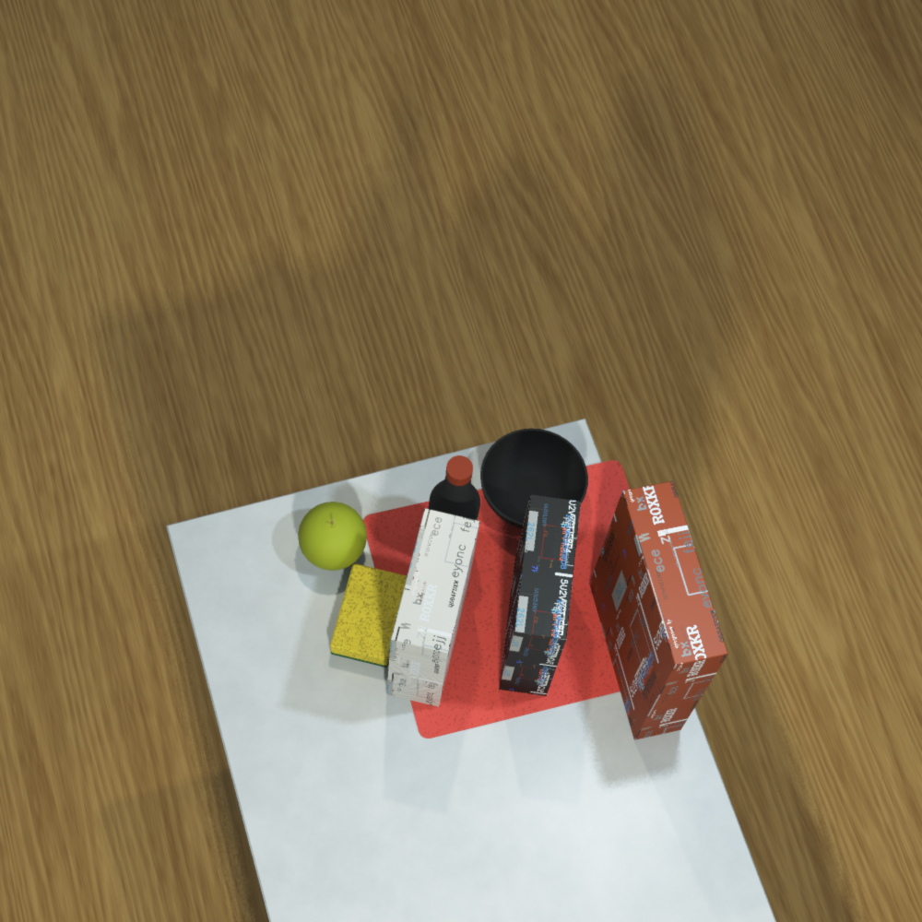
<question>Give me the range from the camera to the point at (622, 333). A rough figure will do.</question>
<answer>10 feet</answer>
<question>Need depth of the point at (438, 573) from the camera. A rough figure will do.</question>
<answer>6 feet</answer>
<question>Quick one: the box at pixel (431, 607) nearer the lens than the bowl at pixel (530, 472)?</question>
<answer>yes</answer>
